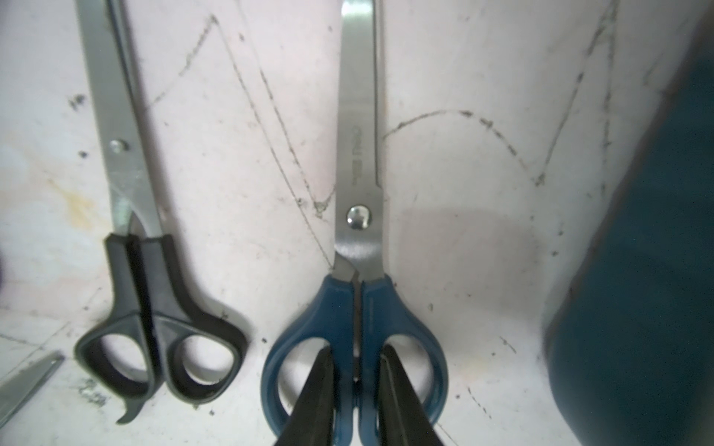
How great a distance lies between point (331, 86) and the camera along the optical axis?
0.231 feet

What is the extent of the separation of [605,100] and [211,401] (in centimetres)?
16.9

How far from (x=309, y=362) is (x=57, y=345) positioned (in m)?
0.091

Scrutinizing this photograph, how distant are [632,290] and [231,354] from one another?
0.130 meters

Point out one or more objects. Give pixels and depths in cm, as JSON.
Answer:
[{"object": "blue-handled scissors", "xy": [357, 173], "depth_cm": 7.6}, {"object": "storage box", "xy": [637, 289], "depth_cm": 6.9}]

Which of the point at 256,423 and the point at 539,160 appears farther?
the point at 256,423

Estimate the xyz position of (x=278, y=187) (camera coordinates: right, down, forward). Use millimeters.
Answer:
(-23, -9, 78)

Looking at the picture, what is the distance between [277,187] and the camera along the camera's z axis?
78 millimetres

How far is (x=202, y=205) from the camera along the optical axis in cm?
7.8

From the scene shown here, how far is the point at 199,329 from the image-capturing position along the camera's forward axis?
0.084 m

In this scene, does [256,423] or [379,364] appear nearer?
[379,364]

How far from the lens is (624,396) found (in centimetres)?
6.6

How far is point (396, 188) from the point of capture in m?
0.079

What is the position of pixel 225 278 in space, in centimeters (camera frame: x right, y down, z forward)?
(-4.4, 1.9, 8.6)

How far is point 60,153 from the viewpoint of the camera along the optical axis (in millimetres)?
72

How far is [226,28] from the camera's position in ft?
0.215

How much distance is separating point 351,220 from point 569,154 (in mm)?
72
